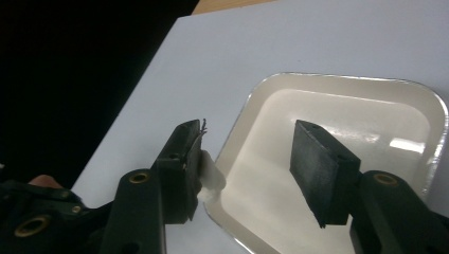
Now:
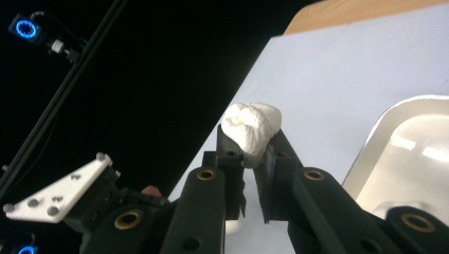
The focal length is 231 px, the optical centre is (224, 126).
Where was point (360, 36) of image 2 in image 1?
[248, 19]
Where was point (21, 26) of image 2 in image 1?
out of view
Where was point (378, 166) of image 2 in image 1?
[252, 134]
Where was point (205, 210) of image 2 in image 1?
on the gripper
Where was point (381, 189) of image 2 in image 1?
[252, 154]
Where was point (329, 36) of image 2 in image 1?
[226, 18]
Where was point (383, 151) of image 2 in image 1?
[256, 121]
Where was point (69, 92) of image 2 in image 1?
out of view
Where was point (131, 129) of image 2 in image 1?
[30, 119]
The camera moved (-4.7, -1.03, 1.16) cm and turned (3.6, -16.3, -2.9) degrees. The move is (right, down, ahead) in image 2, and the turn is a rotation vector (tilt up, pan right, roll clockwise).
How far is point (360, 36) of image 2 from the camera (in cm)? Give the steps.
Match in image 1: (248, 19)
Lens distortion: small
With the camera's turn undone = (248, 19) rotated by (-3.6, 16.3, 2.9) degrees = (322, 32)
Parallax in x = 322 - 360 = -38 px
Pixels from centre = 322 - 224 = 98 px
Depth = (focal length × move right - pixels from centre × move ahead) / parallax = (231 × (-4.7) - 98 × 1.16) / (-38) = (-1085.7 - 113.68) / (-38) = -1199.38 / (-38) = 31.6 cm
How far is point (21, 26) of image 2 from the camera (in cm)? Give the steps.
Match in image 1: out of view, so can't triangulate
Estimated depth ≈ 81.7 cm
